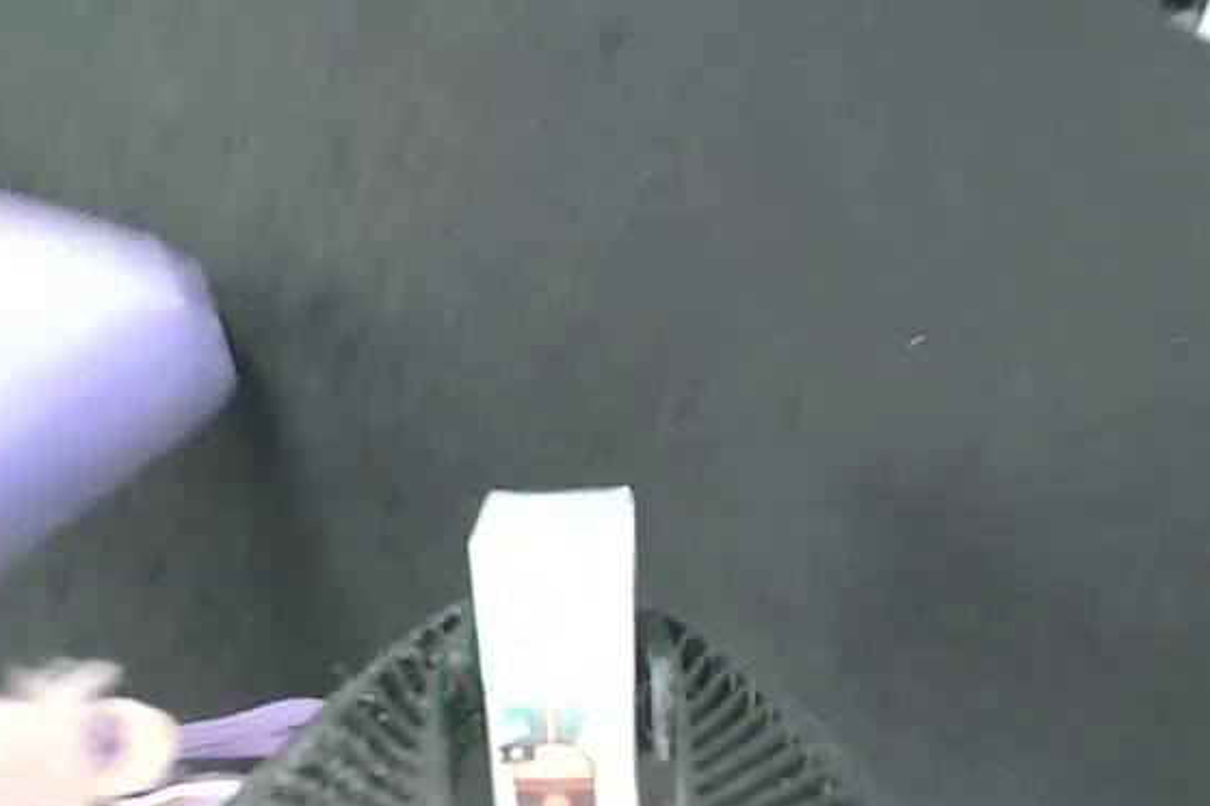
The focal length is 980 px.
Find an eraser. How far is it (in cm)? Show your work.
Pixel: (550, 551)
Endpoints: (489, 742), (634, 739)
Size in pixels = √((634 − 489)² + (742 − 739)²) = 145 px
Actual size ≈ 1.9 cm
Depth = focal length × actual size ÷ size in pixels = 980 × 1.9 ÷ 145 = 12.8 cm
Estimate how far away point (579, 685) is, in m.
0.123
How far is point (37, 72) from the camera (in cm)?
26.1
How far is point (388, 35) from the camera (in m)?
0.268
